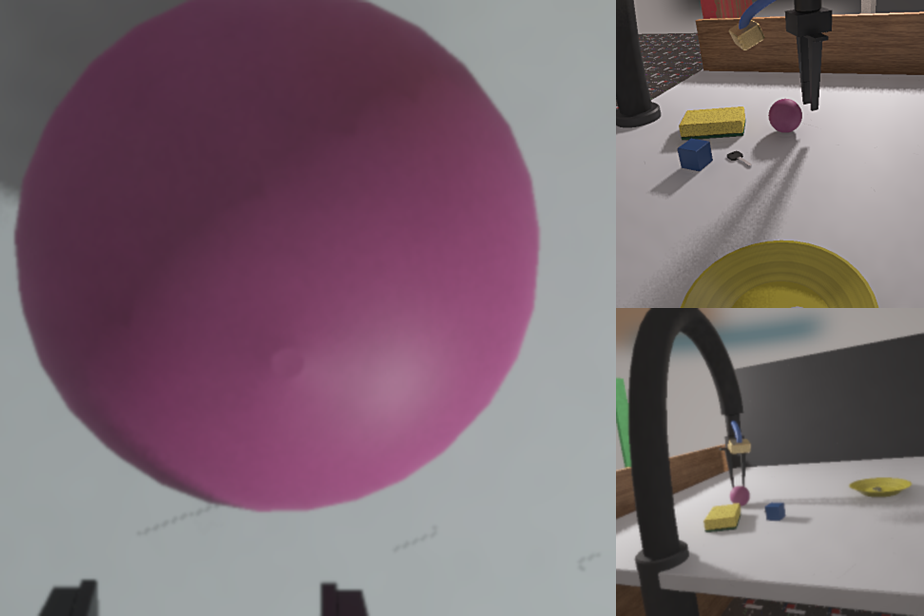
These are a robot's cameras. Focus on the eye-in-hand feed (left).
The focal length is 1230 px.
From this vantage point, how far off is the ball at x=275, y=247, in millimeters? 107 mm
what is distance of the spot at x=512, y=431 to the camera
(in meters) 0.179 m
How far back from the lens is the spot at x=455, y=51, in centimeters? 15.6 cm
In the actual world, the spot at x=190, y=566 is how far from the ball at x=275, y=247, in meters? 0.091 m
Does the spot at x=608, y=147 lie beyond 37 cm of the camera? no
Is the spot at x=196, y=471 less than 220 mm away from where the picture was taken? yes
